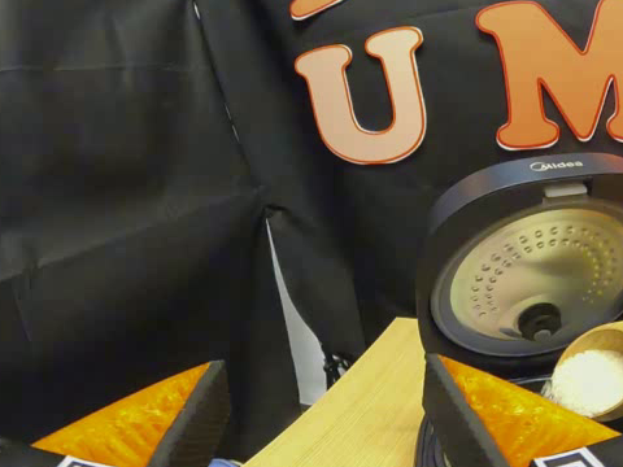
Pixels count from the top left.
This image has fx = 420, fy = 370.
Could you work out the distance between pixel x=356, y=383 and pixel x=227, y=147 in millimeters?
741 mm
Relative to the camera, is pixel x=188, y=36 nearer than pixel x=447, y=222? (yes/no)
no
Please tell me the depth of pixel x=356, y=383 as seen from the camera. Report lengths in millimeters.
665 mm
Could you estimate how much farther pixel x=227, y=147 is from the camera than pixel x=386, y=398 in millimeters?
455 mm
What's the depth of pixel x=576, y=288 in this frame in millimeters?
311 mm
